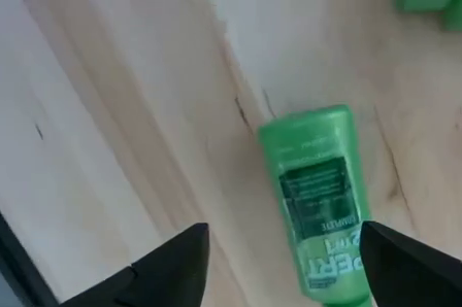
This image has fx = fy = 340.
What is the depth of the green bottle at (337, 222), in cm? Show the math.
Physical size: about 3.3 cm
Opposite edges: (287, 232), (369, 216)
Size in pixels = sqrt((369 - 287)^2 + (232 - 216)^2) = 84 px
Distance = focal length * physical size / size in pixels = 340 * 3.3 / 84 = 13.4 cm
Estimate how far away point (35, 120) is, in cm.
15.5
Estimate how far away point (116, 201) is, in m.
0.162
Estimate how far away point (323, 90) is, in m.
0.143
